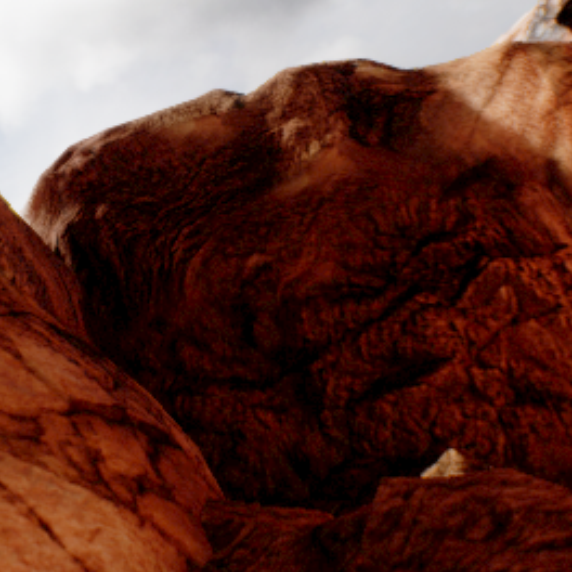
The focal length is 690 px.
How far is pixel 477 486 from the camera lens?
13.4 ft

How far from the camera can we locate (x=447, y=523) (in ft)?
13.0

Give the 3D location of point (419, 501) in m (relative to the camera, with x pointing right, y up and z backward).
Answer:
(0.65, -1.11, -4.17)

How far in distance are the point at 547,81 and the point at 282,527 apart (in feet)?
43.0

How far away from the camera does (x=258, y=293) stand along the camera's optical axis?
16.0 meters

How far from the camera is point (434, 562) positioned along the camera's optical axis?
384 cm

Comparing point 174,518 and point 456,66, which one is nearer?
point 174,518

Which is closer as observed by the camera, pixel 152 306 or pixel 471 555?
pixel 471 555

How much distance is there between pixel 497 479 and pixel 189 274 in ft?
41.8

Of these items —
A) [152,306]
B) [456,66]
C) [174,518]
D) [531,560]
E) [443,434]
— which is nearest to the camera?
[531,560]

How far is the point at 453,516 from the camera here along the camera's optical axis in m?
3.98

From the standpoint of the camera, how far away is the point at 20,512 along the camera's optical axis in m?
4.70

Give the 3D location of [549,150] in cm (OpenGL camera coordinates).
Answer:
(534, 298, -1589)

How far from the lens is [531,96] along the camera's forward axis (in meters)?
16.3

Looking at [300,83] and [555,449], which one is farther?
[300,83]

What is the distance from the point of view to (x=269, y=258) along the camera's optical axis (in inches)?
636

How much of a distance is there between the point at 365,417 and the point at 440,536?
11607mm

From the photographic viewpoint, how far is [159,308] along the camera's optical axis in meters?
16.5

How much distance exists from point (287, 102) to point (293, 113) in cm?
44

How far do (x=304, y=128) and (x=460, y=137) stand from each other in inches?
140

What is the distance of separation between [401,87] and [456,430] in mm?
8303

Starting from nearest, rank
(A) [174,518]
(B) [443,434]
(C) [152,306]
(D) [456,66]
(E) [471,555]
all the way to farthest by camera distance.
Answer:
(E) [471,555], (A) [174,518], (B) [443,434], (C) [152,306], (D) [456,66]

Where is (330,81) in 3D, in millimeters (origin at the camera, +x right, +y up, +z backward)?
(1095, 5405, -18252)
